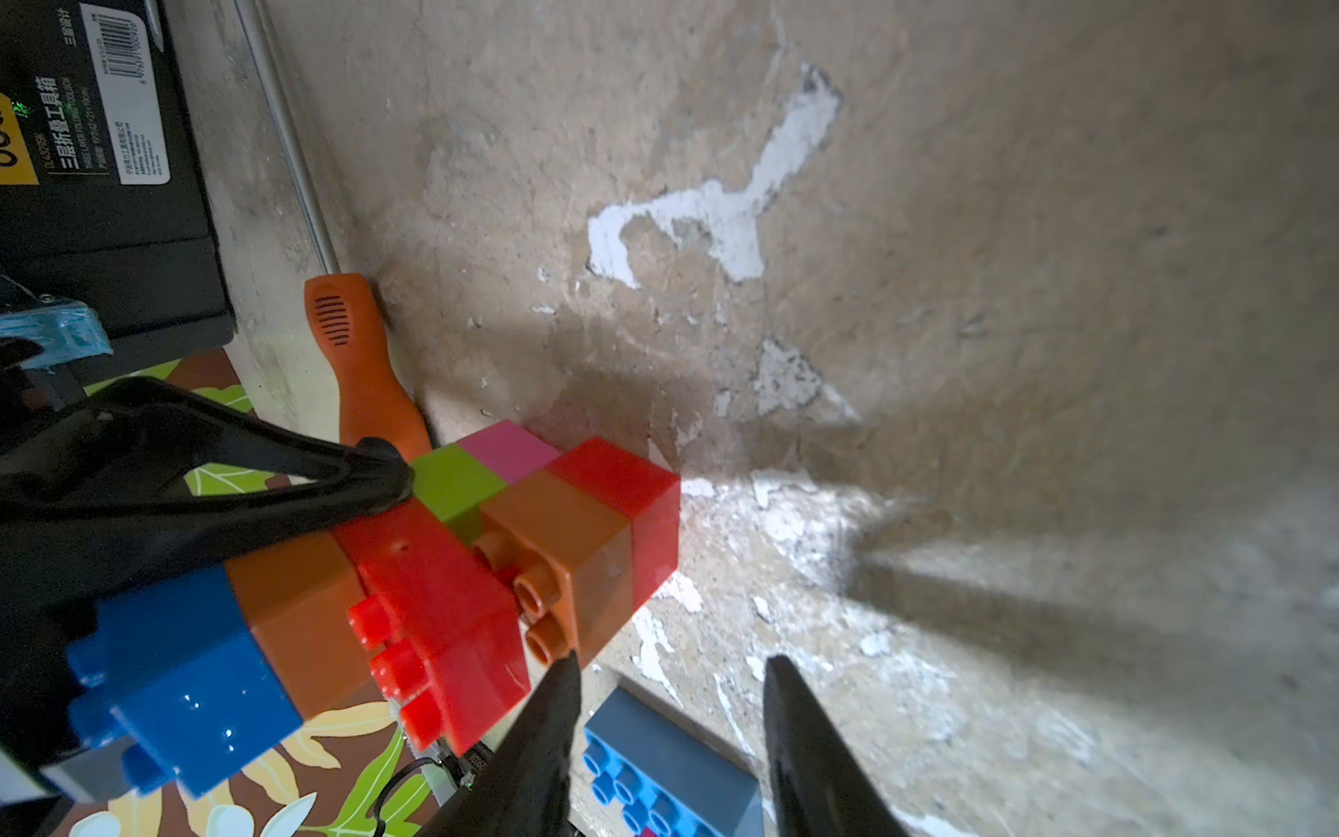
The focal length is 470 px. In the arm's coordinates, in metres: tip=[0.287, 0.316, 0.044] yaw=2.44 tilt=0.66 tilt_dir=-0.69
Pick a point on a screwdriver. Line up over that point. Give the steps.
Screwdriver: at (379, 411)
Spot straight below the gripper: (753, 579)
Error right in the picture ≈ -0.158 m
Error up in the picture ≈ 0.004 m
Picture right, in the arm's axes = (cos(yaw), sin(yaw)) = (cos(2.44), sin(2.44)) = (-0.764, 0.645)
Picture up, in the arm's axes = (-sin(yaw), cos(yaw)) = (-0.645, -0.764)
Move = error right × picture right + error up × picture up = -0.158 × (-0.764, 0.645) + 0.004 × (-0.645, -0.764) = (0.118, -0.105) m
New position = tip + move = (0.287, 0.316) + (0.118, -0.105) = (0.405, 0.211) m
Distance to move = √(0.118² + (-0.105)²) = 0.158 m
Lined up already (within 0.02 m)? 0.158 ≥ 0.02, so no
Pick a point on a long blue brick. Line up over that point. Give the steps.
Long blue brick: at (685, 794)
Spot straight below the gripper: (753, 579)
Error right in the picture ≈ -0.009 m
Error up in the picture ≈ -0.081 m
Picture right, in the arm's axes = (cos(yaw), sin(yaw)) = (cos(2.44), sin(2.44)) = (-0.764, 0.645)
Picture up, in the arm's axes = (-sin(yaw), cos(yaw)) = (-0.645, -0.764)
Move = error right × picture right + error up × picture up = -0.009 × (-0.764, 0.645) + (-0.081) × (-0.645, -0.764) = (0.059, 0.056) m
New position = tip + move = (0.287, 0.316) + (0.059, 0.056) = (0.346, 0.372) m
Distance to move = √(0.059² + 0.056²) = 0.081 m
Lined up already (within 0.02 m)? 0.081 ≥ 0.02, so no
